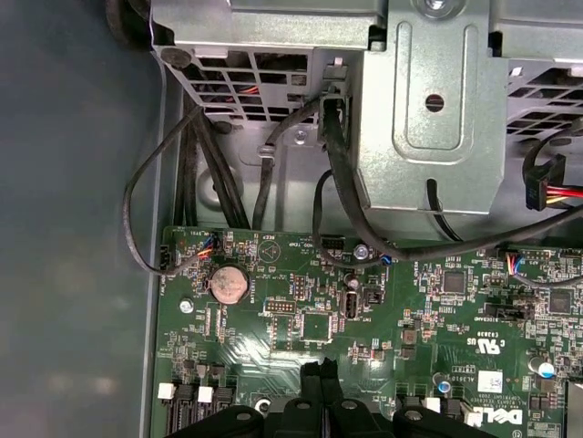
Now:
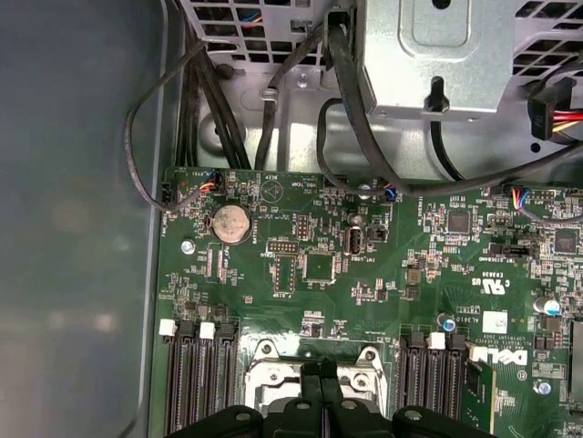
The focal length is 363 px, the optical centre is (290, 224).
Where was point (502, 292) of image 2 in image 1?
[497, 352]
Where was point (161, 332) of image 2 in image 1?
[160, 395]
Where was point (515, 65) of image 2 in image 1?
[509, 129]
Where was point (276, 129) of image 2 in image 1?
[274, 184]
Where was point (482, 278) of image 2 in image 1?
[477, 338]
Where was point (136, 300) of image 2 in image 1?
[135, 364]
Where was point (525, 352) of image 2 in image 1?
[520, 411]
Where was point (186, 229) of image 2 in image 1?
[184, 288]
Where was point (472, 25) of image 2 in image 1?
[465, 129]
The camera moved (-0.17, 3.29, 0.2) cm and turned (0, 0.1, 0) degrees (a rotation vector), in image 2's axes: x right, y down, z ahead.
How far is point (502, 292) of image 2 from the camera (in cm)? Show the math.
Match in image 1: (497, 352)
Lens distortion: small
Without the rotation = (497, 352) rotated by (0, -0.1, 0) degrees = (496, 352)
Shift in y = 352 - 292 = 60 px
Pixels from centre = 352 - 224 = 128 px
Depth = (focal length * move down - pixels from centre * move ahead) / shift = (363 * 3.29 - 128 * 0.2) / 60 = (1194.27 - 25.6) / 60 = 1168.67 / 60 = 19.5 cm
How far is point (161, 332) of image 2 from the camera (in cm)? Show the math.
Match in image 1: (160, 395)
Lens distortion: small
Without the rotation = (160, 395) rotated by (0, -0.1, 0) degrees = (159, 395)
Shift in y = 395 - 332 = 63 px
Pixels from centre = 395 - 224 = 171 px
Depth = (focal length * move down - pixels from centre * move ahead) / shift = (363 * 3.29 - 171 * 0.2) / 63 = (1194.27 - 34.2) / 63 = 1160.07 / 63 = 18.4 cm
